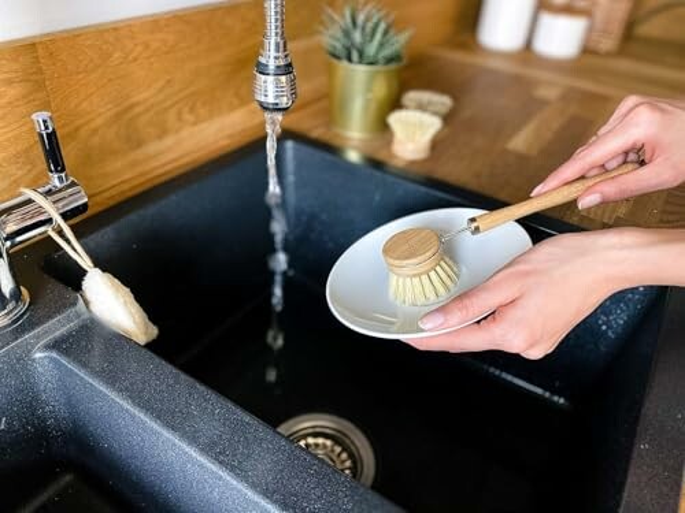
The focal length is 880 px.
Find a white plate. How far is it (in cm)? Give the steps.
Position in the image: (370, 271)
Opposite edges: (329, 307), (521, 227)
Span in pixels = sqrt((521 - 329)^2 + (307 - 227)^2) = 208 px
Physical span ≈ 19.7 cm
Depth = focal length * physical span / span in pixels = 880 * 19.7 / 208 = 83.3 cm
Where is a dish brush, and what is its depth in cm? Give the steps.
Position in the image: (429, 245)
Opposite edges: (388, 289), (634, 163)
Span in pixels = sqrt((634 - 388)^2 + (289 - 163)^2) = 276 px
Physical span ≈ 24.9 cm
Depth = focal length * physical span / span in pixels = 880 * 24.9 / 276 = 79.4 cm
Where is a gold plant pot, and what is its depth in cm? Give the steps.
Position in the image: (362, 96)
Opposite edges: (345, 134), (376, 66)
Span in pixels = sqrt((376 - 345)^2 + (134 - 66)^2) = 75 px
Physical span ≈ 8.5 cm
Depth = focal length * physical span / span in pixels = 880 * 8.5 / 75 = 99.7 cm
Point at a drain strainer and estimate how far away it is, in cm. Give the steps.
Position in the image: (333, 443)
Opposite edges: (291, 419), (374, 468)
Span in pixels = sqrt((374 - 291)^2 + (468 - 419)^2) = 96 px
Physical span ≈ 9.8 cm
Depth = focal length * physical span / span in pixels = 880 * 9.8 / 96 = 89.8 cm
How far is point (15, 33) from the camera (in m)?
0.772
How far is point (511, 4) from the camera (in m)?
1.297
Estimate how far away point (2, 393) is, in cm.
71.4
